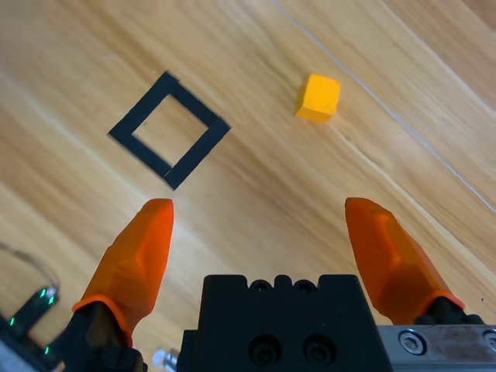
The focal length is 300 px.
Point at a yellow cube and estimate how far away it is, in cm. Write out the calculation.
Position in the image: (319, 97)
Edge pixels: (311, 121), (326, 77)
Size in the image = √((326 - 311)² + (121 - 77)²) = 46 px
True size ≈ 5.3 cm
Distance from the camera = focal length · true size / size in the image = 300 · 5.3 / 46 = 34.6 cm
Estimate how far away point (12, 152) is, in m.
0.340
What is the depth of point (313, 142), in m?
0.379
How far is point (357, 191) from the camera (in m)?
0.384
